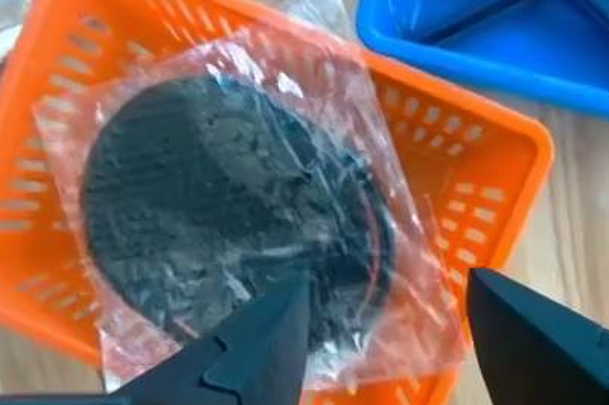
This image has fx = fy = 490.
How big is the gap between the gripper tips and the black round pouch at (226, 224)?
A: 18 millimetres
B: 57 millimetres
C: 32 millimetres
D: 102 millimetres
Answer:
B
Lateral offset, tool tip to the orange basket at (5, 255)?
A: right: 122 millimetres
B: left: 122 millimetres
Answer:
B
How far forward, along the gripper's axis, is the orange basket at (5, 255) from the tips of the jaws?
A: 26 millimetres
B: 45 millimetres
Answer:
B
